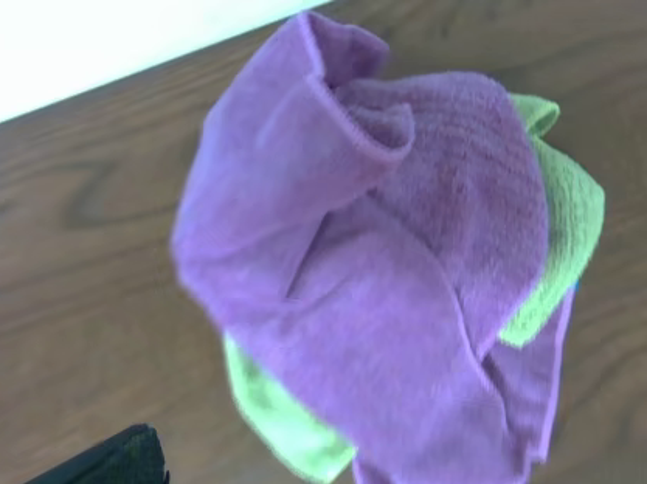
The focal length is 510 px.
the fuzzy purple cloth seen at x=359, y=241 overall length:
9.7 inches.
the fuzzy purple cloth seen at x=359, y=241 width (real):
6.4 inches.
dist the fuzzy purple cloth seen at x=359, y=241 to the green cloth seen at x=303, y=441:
4.1 inches.
